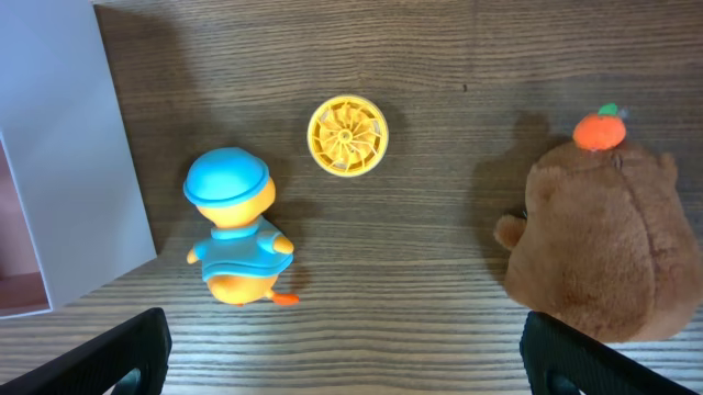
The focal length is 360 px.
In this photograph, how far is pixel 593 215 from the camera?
0.587 feet

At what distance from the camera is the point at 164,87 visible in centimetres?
25.6

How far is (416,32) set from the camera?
235mm

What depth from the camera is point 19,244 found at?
285 mm

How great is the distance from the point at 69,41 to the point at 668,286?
363mm

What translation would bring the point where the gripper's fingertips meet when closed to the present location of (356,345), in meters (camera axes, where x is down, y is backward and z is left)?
(0.080, -0.179, -0.007)

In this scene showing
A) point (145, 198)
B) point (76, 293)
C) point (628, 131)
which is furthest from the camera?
point (145, 198)

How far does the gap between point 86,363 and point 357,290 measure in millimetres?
212

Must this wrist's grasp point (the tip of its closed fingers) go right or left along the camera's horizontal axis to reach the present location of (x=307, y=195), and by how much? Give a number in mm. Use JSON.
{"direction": "left", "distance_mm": 30}

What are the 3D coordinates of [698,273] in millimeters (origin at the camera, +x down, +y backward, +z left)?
(37, -168, -166)

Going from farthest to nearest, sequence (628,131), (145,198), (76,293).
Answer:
(145,198) > (628,131) > (76,293)

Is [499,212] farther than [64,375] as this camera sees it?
Yes

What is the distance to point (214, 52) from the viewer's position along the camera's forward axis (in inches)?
9.82

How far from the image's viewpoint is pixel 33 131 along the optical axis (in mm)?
194

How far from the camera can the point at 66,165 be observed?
211 millimetres

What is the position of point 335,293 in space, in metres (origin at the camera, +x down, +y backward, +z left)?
(0.073, -0.269, 0.009)

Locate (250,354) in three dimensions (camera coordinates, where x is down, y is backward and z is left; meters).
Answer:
(0.127, -0.283, 0.078)

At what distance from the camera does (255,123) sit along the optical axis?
0.254 m

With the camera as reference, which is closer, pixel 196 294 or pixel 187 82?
pixel 187 82

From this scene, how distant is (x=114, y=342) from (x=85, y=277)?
0.179m

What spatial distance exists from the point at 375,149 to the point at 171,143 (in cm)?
15.2

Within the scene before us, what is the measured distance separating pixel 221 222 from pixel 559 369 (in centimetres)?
19.8

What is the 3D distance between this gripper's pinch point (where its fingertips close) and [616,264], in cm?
15.0

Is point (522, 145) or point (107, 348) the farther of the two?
point (522, 145)

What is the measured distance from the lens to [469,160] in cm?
24.5

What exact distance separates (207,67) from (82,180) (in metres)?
0.109

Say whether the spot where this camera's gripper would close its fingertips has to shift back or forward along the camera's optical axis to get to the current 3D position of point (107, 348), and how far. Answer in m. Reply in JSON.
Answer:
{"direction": "back", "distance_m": 0.024}
